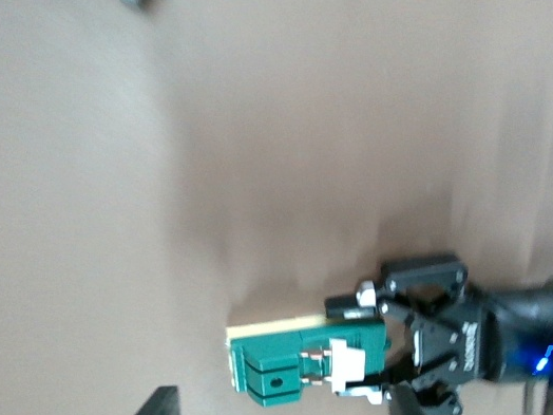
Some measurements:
How much does the wrist need to advance for the fingertips to be even with the switch at (298, 369)?

About 11.9 centimeters

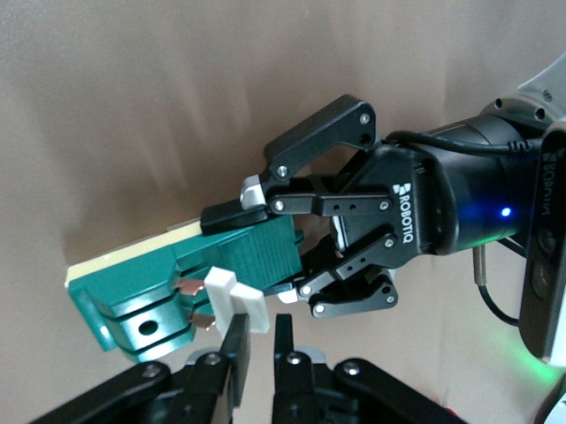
How much does the wrist need to advance for the fingertips to be even with the switch at (177, 274)?

About 0.8 centimeters

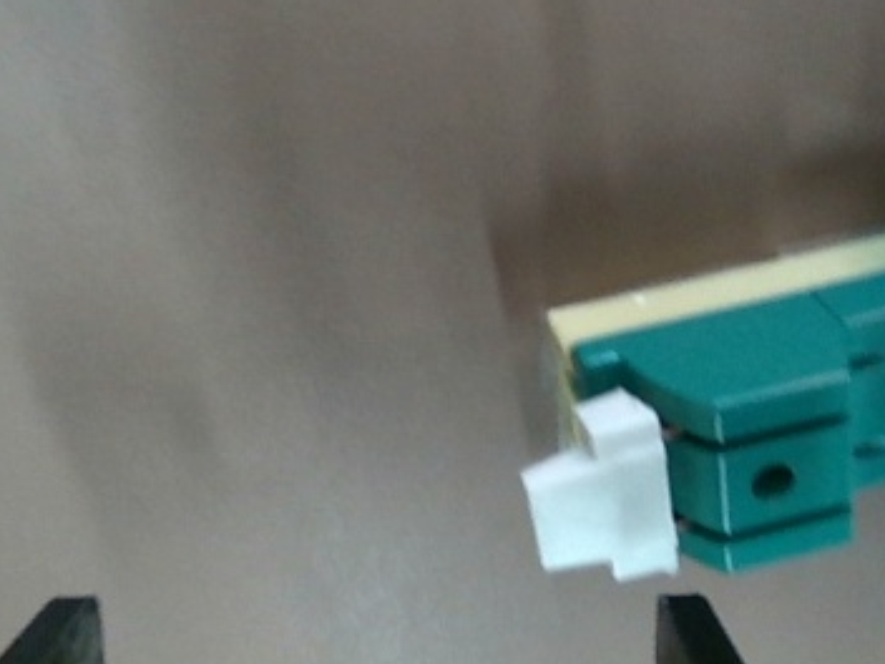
How much does the wrist need to advance for the fingertips to be even with the switch at (866, 398)?

About 3.6 centimeters

